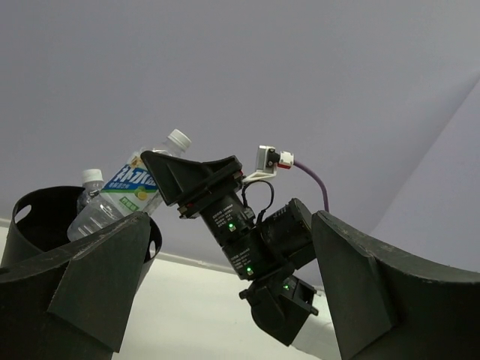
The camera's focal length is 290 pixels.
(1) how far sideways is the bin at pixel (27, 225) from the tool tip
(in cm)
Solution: Close to 30.2 cm left.
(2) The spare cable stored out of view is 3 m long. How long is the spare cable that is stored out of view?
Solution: The spare cable is 3 m long.
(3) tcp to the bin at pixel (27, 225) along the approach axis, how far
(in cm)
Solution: The bin at pixel (27, 225): 13.6 cm.
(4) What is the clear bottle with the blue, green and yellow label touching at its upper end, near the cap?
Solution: The black robot arm's gripper
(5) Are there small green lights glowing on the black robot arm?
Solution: Yes, there are.
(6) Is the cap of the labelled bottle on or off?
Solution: The cap is on the bottle.
